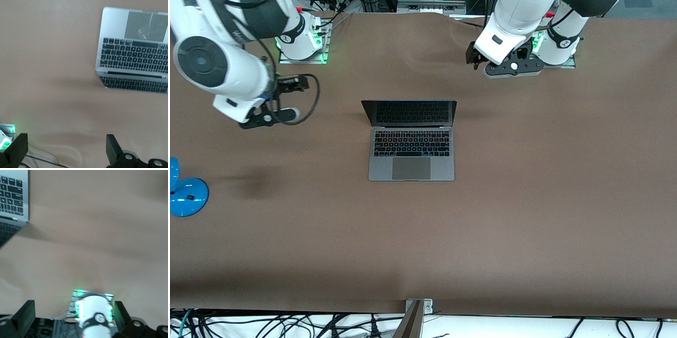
[request] Before grasping the laptop located at (139, 52), what lateral and vertical alignment move is needed? (Unit: meters) A rough figure will do. Answer in a sentence.
[reply] For the TCP to aim directly at the laptop located at (139, 52), the required in-plane correction is 0.23 m to the right and 0.15 m up.
[request] How far past the fingertips, in the pointing direction, is the laptop located at (139, 52)? (Unit: meters) A rough figure will do. Answer in a sentence.
[reply] Looking down the gripper's axis, the fingertips are behind the laptop located at (139, 52) by 0.32 m.
